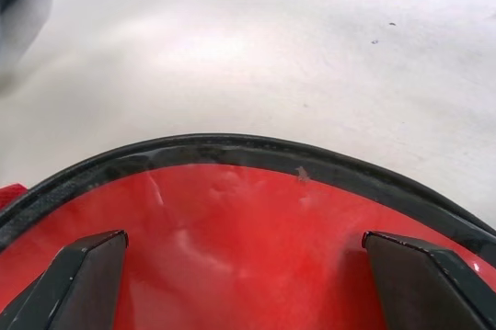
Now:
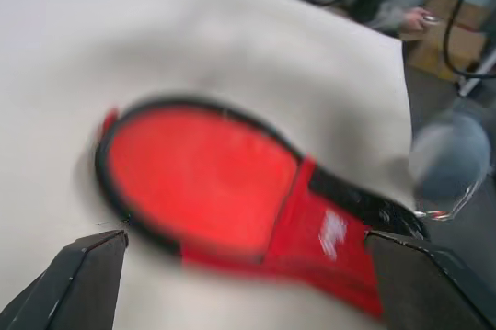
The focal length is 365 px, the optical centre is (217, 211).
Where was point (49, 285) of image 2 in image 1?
on the gripper
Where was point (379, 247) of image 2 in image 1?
on the gripper
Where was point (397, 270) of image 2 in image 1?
on the gripper
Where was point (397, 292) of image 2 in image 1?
on the gripper
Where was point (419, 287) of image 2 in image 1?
on the gripper
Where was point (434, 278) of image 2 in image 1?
on the gripper
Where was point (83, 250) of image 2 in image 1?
on the gripper
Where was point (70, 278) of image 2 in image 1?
on the gripper
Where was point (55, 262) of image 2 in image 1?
on the gripper
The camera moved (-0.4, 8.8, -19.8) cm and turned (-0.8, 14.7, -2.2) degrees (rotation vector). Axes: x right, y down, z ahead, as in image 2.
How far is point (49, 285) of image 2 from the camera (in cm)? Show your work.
In image 1: it moves with the camera, so can't triangulate
Depth by eye: about 6.6 cm
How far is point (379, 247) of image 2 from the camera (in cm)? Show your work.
In image 1: it moves with the camera, so can't triangulate
Depth by eye: about 9.8 cm
